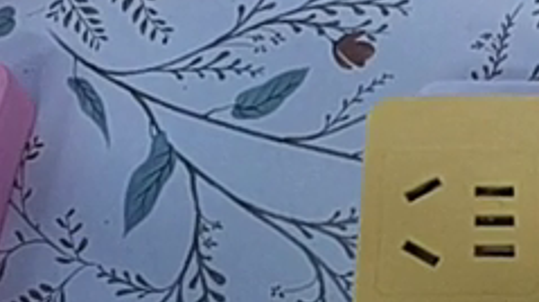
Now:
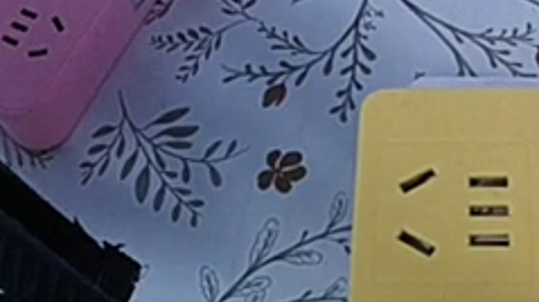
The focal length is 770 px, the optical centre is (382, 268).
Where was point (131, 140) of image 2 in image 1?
out of view
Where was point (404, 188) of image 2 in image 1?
moved
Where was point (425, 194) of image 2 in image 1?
moved
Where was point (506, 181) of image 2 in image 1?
moved
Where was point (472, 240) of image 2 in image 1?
moved
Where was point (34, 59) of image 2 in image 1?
out of view
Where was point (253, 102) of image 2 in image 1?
out of view
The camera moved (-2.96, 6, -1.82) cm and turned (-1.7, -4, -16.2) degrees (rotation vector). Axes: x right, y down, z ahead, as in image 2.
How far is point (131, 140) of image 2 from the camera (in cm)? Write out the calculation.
In image 1: out of view, so can't triangulate
Depth by eye ≈ 27.0 cm
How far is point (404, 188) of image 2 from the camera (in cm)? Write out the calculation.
In image 1: it moved, so can't triangulate
Depth by eye ≈ 15.2 cm
